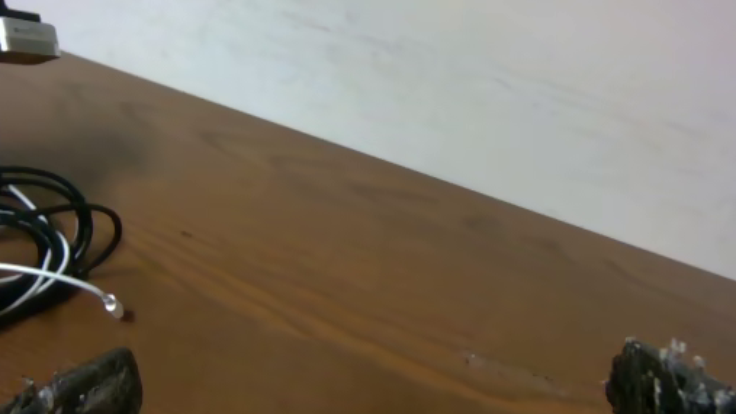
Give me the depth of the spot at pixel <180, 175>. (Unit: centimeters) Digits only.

49.2

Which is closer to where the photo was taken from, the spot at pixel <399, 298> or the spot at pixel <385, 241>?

spot at pixel <399, 298>

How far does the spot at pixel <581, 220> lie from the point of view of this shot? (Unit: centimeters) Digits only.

63.0

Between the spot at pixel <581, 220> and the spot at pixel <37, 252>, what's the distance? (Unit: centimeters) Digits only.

60.3

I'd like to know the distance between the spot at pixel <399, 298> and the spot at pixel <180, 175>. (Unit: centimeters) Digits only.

26.4

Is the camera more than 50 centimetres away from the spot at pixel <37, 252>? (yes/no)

No

